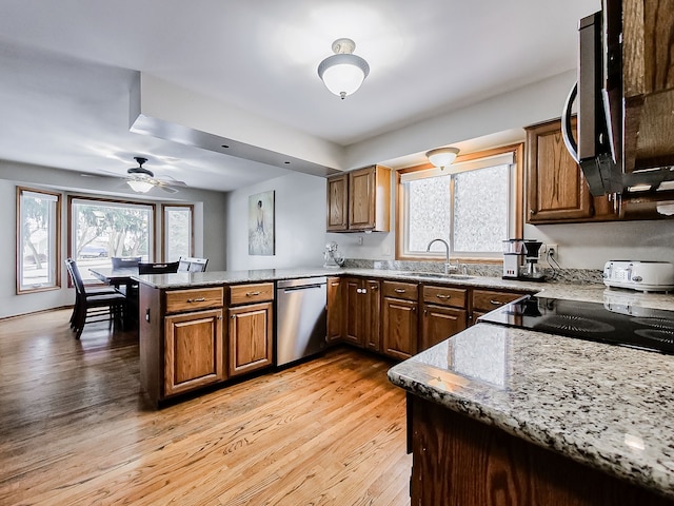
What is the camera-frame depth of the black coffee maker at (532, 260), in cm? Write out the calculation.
Edges: (532, 240), (532, 280)
True size across the line of sight ≈ 31.7 cm
Size in the image = 280 - 240 = 40 px
Focal length ≈ 300 px
Depth = focal length · true size / size in the image = 300 · 31.7 / 40 = 237.8 cm
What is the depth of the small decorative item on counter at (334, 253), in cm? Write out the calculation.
Edges: (334, 241), (334, 266)
True size across the line of sight ≈ 32.5 cm
Size in the image = 266 - 241 = 25 px
Depth = focal length · true size / size in the image = 300 · 32.5 / 25 = 390.0 cm
